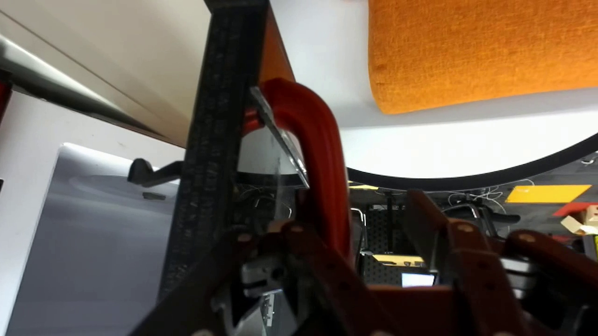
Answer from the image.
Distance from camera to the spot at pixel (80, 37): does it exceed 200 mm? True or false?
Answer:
true
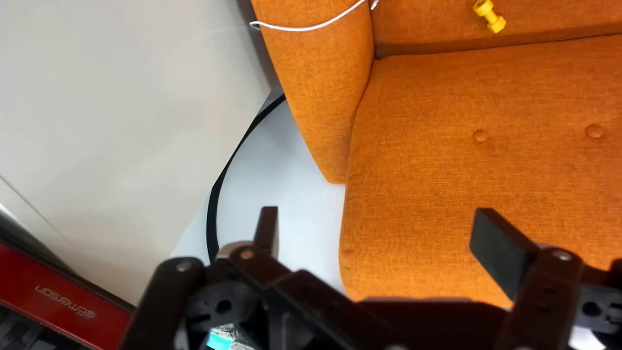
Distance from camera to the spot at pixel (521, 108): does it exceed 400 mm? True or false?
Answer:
true
